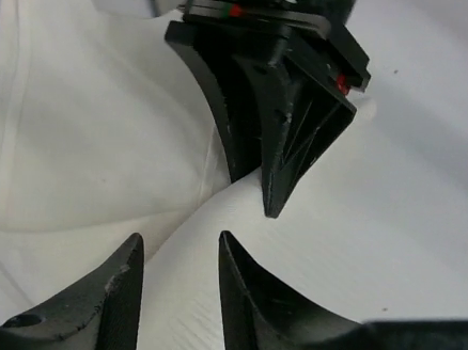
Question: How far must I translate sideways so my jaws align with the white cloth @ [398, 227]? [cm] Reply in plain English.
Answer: The off-center distance of the white cloth @ [398, 227] from the gripper centerline is 15.2 centimetres right.

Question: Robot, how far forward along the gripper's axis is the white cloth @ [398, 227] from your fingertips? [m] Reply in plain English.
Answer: The along-axis distance from the fingertips to the white cloth @ [398, 227] works out to 0.083 metres.

